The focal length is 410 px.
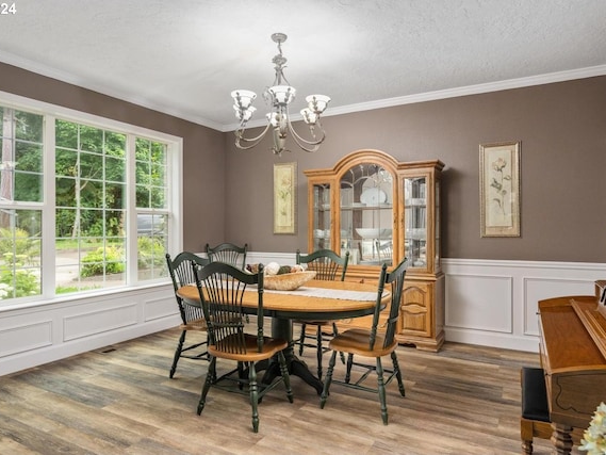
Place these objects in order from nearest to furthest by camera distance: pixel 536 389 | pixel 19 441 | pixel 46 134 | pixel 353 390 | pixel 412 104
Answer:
pixel 536 389, pixel 19 441, pixel 353 390, pixel 46 134, pixel 412 104

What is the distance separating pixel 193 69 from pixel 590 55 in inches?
133

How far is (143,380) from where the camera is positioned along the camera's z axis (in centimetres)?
330

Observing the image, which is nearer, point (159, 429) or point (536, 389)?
point (536, 389)

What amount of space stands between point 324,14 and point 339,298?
1902 millimetres

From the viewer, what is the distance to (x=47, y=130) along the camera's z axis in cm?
378

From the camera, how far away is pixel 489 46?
3219 mm

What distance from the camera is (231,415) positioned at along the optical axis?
2717 millimetres

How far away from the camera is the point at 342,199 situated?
15.0 feet

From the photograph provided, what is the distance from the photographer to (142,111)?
4650 mm

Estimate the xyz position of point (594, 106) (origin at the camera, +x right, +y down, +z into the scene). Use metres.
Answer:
(2.63, -1.10, 3.71)

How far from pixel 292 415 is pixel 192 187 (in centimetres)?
341

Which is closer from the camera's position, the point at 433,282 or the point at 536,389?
the point at 536,389

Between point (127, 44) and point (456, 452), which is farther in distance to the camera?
point (127, 44)

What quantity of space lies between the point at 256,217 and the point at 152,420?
326 cm

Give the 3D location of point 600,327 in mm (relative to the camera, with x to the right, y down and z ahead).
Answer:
(1278, 430, 1766)

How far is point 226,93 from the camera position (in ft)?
14.4

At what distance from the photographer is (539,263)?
393cm

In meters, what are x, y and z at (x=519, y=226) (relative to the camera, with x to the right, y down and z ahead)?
(2.11, -0.01, 4.01)

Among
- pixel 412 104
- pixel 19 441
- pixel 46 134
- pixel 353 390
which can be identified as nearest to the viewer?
pixel 19 441

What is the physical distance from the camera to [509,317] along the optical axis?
406 centimetres

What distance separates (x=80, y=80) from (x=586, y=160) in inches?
187

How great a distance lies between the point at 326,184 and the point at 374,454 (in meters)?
3.00
